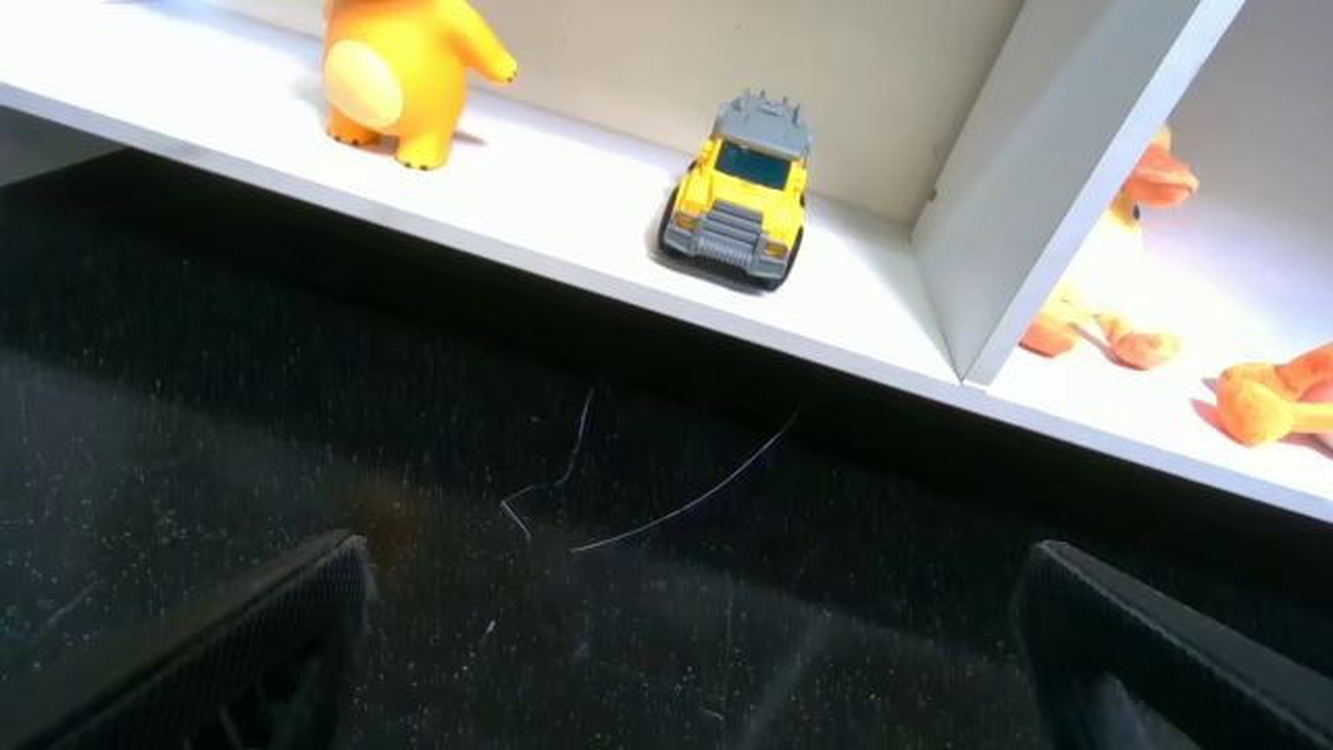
farther from viewpoint the orange-yellow duck at (398, 73) vs the divider at (1063, 176)	orange-yellow duck
grip width for the yellow truck at (744, 190) (cm)	5.3
